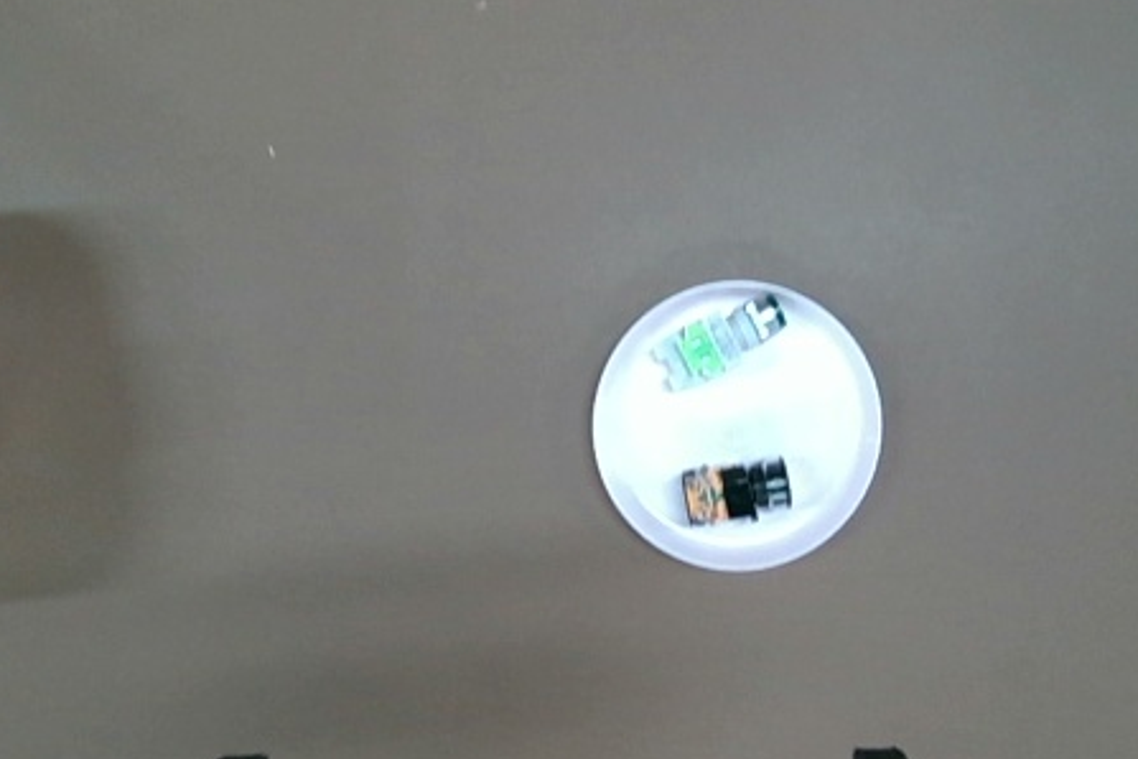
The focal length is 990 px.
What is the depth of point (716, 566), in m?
0.637
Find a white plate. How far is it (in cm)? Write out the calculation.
Pixel: (800, 401)
Opposite edges: (737, 281), (737, 569)
Size in pixels = 569 - 281 = 288 px
Physical size ≈ 18.5 cm
Distance from the camera = focal length × physical size / size in pixels = 990 × 18.5 / 288 = 63.6 cm
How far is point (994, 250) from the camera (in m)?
0.641
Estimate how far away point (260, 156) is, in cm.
64.7
